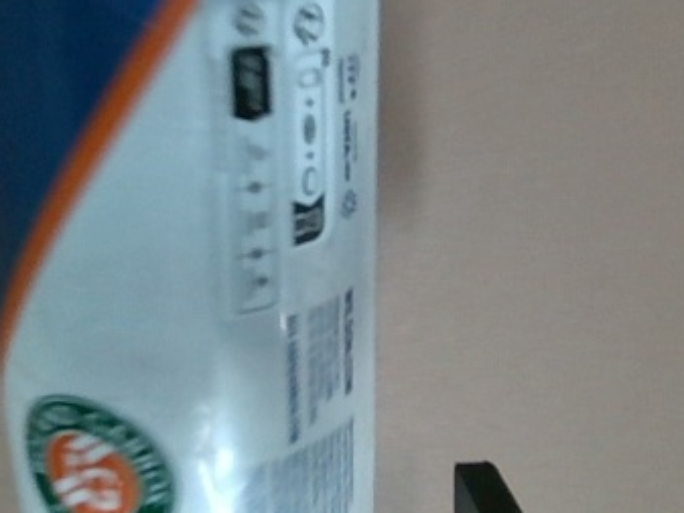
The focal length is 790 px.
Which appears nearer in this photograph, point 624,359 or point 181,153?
point 181,153

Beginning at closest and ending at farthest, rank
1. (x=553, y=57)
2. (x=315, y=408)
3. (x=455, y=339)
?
(x=315, y=408) → (x=553, y=57) → (x=455, y=339)

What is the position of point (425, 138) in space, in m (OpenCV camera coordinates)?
(0.019, -0.028, 0.185)

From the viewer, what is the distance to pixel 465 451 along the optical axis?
8.67 inches

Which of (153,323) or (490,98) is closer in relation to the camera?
(153,323)

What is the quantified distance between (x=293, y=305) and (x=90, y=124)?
0.147 ft

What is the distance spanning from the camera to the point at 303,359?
0.454 feet

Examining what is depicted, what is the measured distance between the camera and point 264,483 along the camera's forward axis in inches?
5.48

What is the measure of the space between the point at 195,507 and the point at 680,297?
0.143 m

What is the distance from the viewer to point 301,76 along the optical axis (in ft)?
0.406

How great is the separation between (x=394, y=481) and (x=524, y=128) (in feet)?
0.330

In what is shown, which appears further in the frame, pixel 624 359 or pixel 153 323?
pixel 624 359

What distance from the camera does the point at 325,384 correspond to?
144 mm

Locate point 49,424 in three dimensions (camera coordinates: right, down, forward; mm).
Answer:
(-50, 29, 132)

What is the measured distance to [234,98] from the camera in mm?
117

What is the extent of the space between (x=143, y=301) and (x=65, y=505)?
43 mm

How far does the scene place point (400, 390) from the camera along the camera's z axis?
20.9cm

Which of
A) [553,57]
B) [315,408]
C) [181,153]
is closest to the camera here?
[181,153]

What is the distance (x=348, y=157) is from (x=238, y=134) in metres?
0.025

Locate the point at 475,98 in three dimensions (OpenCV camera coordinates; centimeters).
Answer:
(3.1, -3.7, 18.4)

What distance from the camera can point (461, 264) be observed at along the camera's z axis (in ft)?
0.653

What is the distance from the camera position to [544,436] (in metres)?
0.223

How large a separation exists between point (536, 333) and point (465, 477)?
0.230ft
